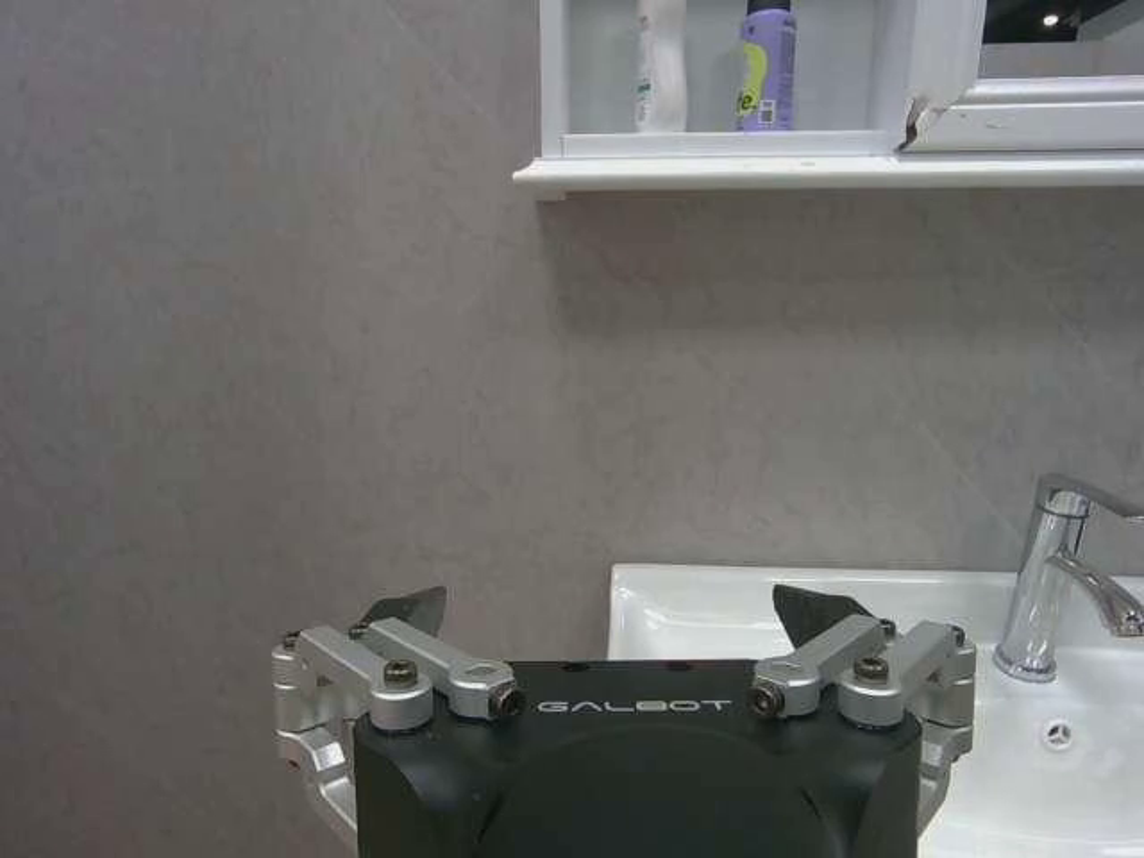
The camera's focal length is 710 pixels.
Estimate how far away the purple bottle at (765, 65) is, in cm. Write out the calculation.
Actual size ≈ 3.8 cm
Edges: (743, 65), (791, 66)
Size in the image = sqrt((791 - 743)^2 + (66 - 65)^2) = 48 px
Distance = focal length * actual size / size in the image = 710 * 3.8 / 48 = 56.2 cm
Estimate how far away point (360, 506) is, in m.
0.759
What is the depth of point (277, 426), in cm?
74.4
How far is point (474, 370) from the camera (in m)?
0.712
